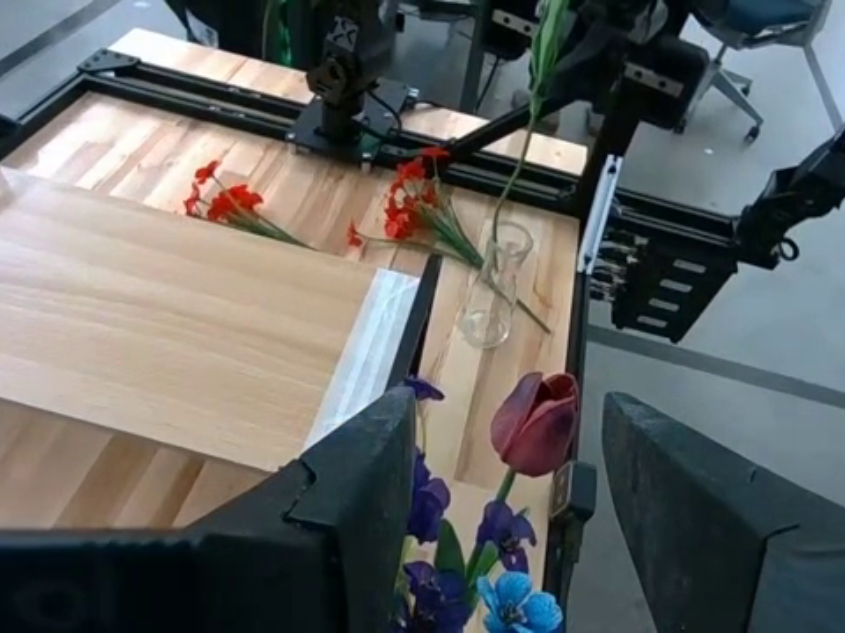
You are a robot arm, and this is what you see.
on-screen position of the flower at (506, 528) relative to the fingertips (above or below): Below.
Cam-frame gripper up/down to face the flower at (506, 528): Down.
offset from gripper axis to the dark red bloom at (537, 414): 2.0 cm right; 6.2 cm down.
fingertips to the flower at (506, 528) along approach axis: 10.4 cm.
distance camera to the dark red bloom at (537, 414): 23.7 cm.
